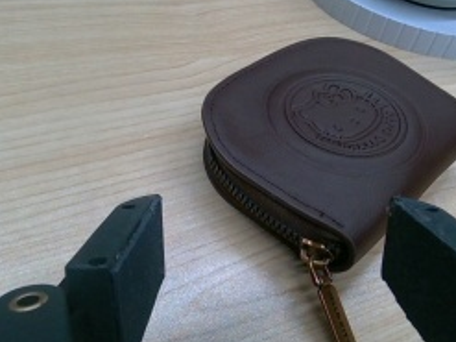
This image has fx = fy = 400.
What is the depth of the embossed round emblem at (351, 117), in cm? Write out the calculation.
True size ≈ 4.8 cm
Endpoints: (286, 108), (405, 125)
Apparent size = √((405 - 286)² + (125 - 108)²) = 120 px
Depth = focal length · true size / apparent size = 400 · 4.8 / 120 = 16.0 cm
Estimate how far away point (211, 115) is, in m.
0.149
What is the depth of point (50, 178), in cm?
15.5
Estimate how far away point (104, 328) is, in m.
0.070
